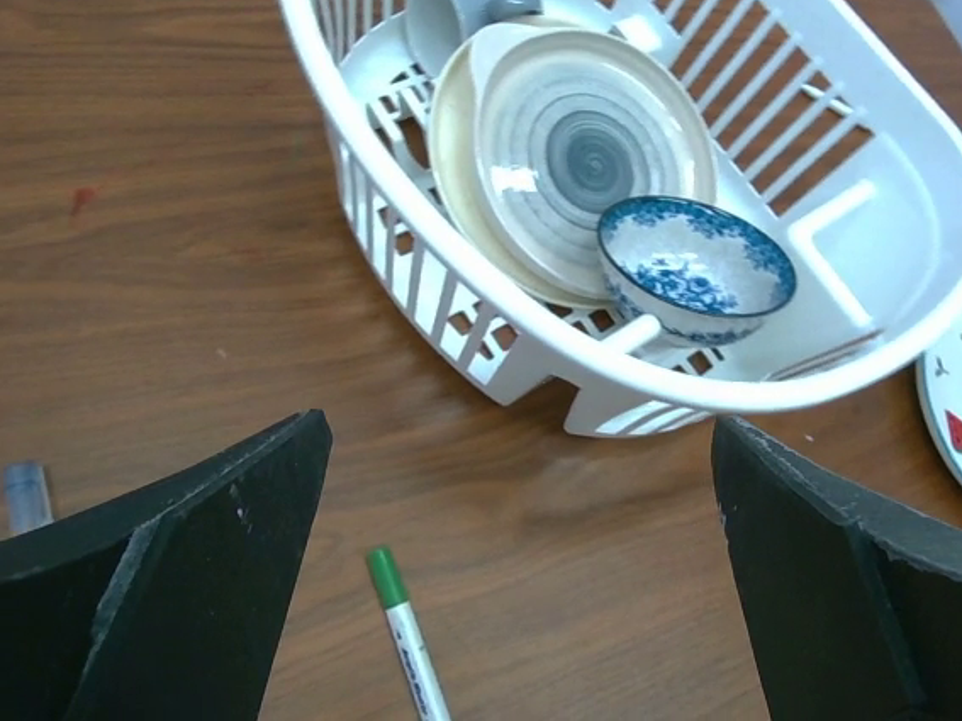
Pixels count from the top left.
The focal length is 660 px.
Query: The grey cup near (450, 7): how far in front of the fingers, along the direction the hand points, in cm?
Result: 36.8
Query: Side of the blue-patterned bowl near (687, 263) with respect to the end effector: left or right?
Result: right
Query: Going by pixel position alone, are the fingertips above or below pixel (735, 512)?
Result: above
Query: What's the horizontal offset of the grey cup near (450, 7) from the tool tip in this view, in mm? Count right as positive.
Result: -58
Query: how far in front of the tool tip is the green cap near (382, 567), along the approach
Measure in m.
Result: 0.053
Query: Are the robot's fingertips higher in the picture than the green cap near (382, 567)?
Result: yes
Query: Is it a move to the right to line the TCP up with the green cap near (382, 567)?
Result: no
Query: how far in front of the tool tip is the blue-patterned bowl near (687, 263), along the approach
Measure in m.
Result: 0.236
